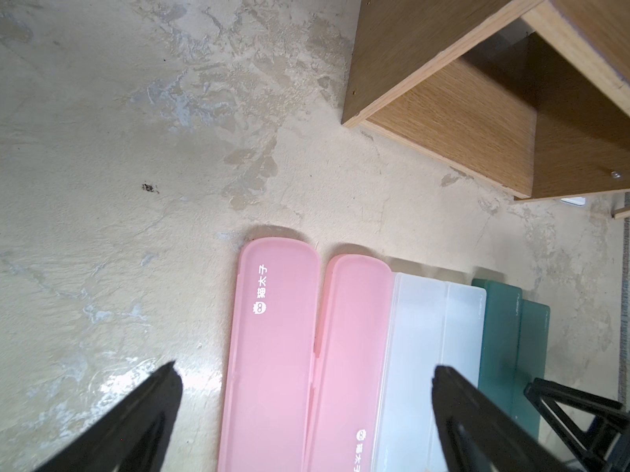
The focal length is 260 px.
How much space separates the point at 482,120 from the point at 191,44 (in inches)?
13.59

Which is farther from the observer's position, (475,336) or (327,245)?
(475,336)

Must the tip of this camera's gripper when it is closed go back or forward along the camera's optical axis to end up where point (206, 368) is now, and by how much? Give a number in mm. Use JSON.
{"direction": "forward", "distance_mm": 126}

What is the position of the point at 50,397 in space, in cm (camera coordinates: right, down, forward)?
(-18.2, 10.4, 18.1)

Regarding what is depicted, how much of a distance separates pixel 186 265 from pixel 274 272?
72mm

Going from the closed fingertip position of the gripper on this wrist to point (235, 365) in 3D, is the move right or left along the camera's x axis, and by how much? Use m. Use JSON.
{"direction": "left", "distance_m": 0.063}

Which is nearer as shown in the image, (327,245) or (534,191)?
(327,245)

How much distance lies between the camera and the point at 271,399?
227 millimetres

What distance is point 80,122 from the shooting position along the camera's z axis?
0.19 metres

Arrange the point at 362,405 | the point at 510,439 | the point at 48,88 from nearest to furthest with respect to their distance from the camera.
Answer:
the point at 510,439
the point at 48,88
the point at 362,405

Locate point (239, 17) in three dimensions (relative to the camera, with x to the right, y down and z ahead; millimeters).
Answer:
(-69, -189, 238)

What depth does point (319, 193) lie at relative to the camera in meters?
0.27

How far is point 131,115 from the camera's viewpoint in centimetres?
20.2

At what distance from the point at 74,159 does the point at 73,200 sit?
2.8 centimetres

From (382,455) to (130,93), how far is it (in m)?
0.40

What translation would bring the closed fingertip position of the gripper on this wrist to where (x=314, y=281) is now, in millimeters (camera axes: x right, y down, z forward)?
(1, -9, 152)

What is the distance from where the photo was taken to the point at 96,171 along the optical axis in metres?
0.19

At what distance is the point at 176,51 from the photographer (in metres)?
0.21

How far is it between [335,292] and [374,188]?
11.9 centimetres

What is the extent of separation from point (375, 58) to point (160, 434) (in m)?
0.29

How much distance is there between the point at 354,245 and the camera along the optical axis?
0.29 m

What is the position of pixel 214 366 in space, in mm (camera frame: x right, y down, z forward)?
(-86, 104, 226)

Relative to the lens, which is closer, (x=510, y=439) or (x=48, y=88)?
(x=510, y=439)

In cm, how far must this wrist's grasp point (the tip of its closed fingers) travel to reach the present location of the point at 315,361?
16.4

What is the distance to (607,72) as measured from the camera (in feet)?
0.53

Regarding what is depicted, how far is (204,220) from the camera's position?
22.3 centimetres

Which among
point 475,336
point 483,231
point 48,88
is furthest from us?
point 483,231
